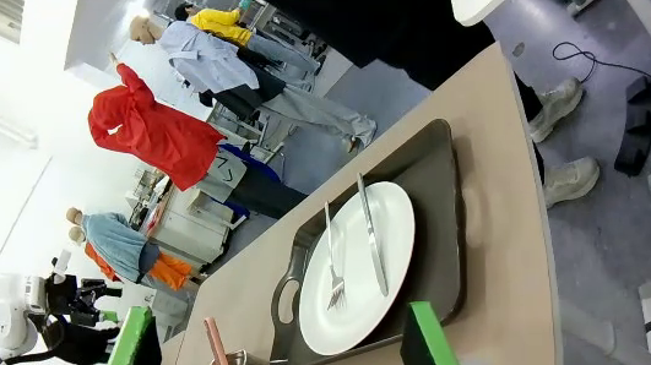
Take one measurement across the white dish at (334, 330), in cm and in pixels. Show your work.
Actual size: about 25.3 cm
Edge pixels: (315, 352), (398, 186)
Apparent size = sqrt((398 - 315)^2 + (352 - 186)^2) = 186 px
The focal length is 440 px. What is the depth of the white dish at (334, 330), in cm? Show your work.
Depth = focal length * actual size / apparent size = 440 * 25.3 / 186 = 59.8 cm
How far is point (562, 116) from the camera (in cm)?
142.4
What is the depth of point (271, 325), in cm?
81.3
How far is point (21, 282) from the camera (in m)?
0.846
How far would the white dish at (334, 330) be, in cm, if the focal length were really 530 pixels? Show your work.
Depth = focal length * actual size / apparent size = 530 * 25.3 / 186 = 72.1 cm
